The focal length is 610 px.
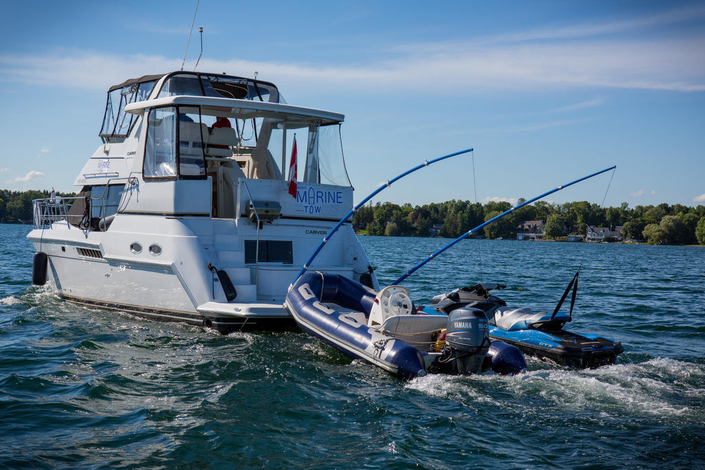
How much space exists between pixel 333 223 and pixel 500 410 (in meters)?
5.69

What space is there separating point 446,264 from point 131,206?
2523 cm

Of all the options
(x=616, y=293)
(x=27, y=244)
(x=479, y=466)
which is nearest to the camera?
(x=479, y=466)

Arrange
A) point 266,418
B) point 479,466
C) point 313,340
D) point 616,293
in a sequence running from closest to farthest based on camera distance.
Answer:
point 479,466 < point 266,418 < point 313,340 < point 616,293

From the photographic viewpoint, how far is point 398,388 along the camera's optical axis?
7426 millimetres

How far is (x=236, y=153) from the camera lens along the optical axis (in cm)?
1347

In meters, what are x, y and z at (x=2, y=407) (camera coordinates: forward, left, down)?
(6.52, 3.73, 1.83)

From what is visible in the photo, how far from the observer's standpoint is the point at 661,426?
6184 millimetres

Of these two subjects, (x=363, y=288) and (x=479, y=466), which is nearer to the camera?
(x=479, y=466)

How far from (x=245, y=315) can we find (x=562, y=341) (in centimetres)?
467

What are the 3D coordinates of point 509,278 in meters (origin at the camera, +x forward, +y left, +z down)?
(25.39, -6.53, 1.80)

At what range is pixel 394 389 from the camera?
7.40 m

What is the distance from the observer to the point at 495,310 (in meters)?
10.2

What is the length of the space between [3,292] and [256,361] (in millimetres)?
10077

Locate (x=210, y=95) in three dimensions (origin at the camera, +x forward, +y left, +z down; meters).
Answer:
(11.88, 2.76, -2.71)

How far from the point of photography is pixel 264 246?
35.2 ft

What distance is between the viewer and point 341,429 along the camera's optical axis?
6.17 m

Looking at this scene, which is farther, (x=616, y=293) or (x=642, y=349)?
(x=616, y=293)

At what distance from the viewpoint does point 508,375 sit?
7.84 m

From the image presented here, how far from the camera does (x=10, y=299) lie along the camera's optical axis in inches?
539

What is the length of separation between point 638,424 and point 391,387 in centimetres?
273

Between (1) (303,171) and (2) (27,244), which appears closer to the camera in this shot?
(1) (303,171)

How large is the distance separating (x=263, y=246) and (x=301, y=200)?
44.4 inches
